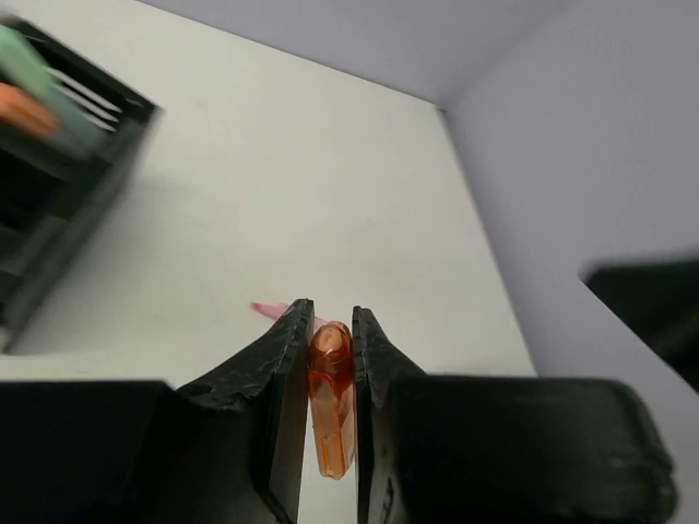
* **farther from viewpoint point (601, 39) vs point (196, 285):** point (601, 39)
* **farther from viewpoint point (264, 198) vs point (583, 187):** point (583, 187)
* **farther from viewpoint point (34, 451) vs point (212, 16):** point (212, 16)
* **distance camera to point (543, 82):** 76.8 cm
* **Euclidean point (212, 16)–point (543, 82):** 56.9 cm
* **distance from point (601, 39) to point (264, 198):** 61.1 cm
